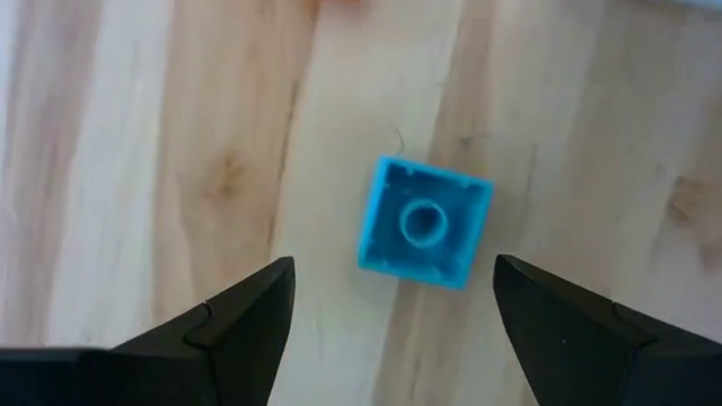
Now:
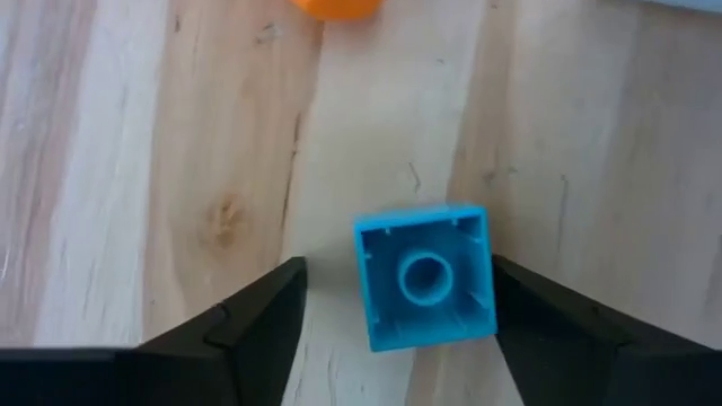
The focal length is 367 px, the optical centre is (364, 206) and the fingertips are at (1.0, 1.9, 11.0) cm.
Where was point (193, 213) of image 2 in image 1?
[198, 168]
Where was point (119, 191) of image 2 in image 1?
[131, 144]
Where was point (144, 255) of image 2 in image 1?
[154, 204]
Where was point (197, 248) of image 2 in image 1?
[202, 200]
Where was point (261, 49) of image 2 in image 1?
[263, 17]
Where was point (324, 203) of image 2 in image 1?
[317, 161]
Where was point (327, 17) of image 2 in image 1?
out of view
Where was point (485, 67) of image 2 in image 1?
[466, 47]
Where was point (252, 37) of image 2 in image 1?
[255, 7]
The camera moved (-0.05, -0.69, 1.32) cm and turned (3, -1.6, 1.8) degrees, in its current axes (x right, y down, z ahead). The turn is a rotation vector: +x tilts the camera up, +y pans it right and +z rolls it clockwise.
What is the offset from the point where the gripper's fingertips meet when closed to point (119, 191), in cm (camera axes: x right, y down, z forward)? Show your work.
Match in image 1: (131, 144)
Lens distortion: small
With the camera's turn undone = (131, 144) rotated by (-3, 1.6, -1.8) degrees = (145, 171)
Disparity in x = 145 − 119 = 26 px
Pixels from centre = 145 − 364 = -219 px
Depth = (focal length × move right − pixels from centre × move ahead) / disparity = (367 × (-0.05) − (-219) × 1.32) / 26 = (-18.35 − (-289.08)) / 26 = 270.73 / 26 = 10.4 cm
Right of the camera = (x − centre x) × depth / focal length = (119 − 364) × 10.4 / 367 = -6.9 cm
Down from the camera = (y − centre y) × depth / focal length = (191 − 206) × 10.4 / 367 = -0.4 cm
Offset = (right, down, depth) − fingertips = (-6.9, -0.4, 10.4) − (1.0, 1.9, 11.0) = (-7.9, -2.3, -0.6) cm
Between the fingers? no
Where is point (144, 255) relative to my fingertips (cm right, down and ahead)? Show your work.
Match in image 1: (154, 204)
Lens distortion: small
With the camera's turn undone = (154, 204) rotated by (-3, 1.6, -1.8) degrees = (167, 229)
Disparity in y = 229 − 255 = -26 px
Pixels from centre = 229 − 206 = 23 px
Depth = (focal length × move down − pixels from centre × move ahead) / disparity = (367 × (-0.69) − 23 × 1.32) / (-26) = (-253.23 − 30.36) / (-26) = -283.59 / (-26) = 10.9 cm
Right of the camera = (x − centre x) × depth / focal length = (144 − 364) × 10.9 / 367 = -6.5 cm
Down from the camera = (y − centre y) × depth / focal length = (255 − 206) × 10.9 / 367 = 1.5 cm
Offset = (right, down, depth) − fingertips = (-6.5, 1.5, 10.9) − (1.0, 1.9, 11.0) = (-7.5, -0.4, -0.1) cm
Between the fingers? no
